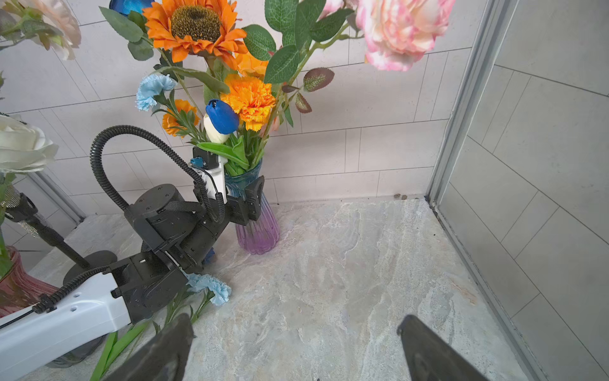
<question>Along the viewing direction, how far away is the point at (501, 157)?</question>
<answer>That's 15.8 inches.</answer>
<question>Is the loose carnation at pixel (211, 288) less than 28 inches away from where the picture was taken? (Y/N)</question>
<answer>Y</answer>
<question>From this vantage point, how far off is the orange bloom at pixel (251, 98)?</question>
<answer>Depth: 11.9 inches.</answer>
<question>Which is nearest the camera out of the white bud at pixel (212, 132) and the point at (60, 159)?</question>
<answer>The white bud at pixel (212, 132), it seems.</answer>
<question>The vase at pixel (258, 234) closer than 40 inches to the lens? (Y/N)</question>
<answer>Y</answer>
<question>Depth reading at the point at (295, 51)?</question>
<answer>The camera is 10.4 inches from the point at (295, 51).</answer>
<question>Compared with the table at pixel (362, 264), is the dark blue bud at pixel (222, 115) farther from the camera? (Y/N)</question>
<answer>N</answer>
